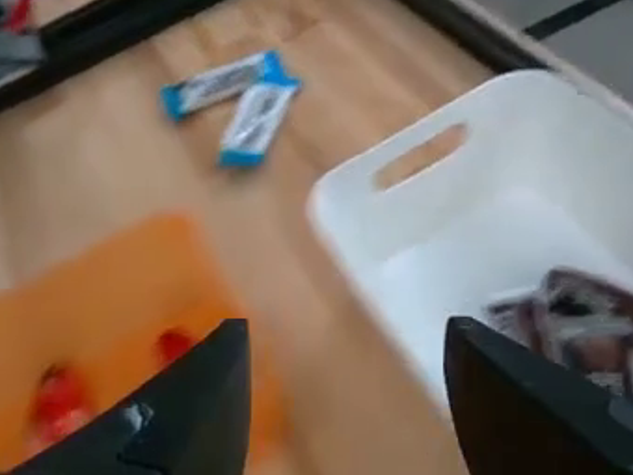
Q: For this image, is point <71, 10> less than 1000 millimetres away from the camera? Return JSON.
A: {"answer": true}
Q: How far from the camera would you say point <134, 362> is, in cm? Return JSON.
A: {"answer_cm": 33.9}
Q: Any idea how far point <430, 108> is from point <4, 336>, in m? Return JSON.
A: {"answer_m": 0.296}
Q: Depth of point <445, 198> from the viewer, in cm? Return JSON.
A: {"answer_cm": 33.2}
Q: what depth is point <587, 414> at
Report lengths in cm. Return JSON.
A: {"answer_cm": 7.1}
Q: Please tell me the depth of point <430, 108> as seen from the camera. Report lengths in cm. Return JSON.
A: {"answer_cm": 41.3}
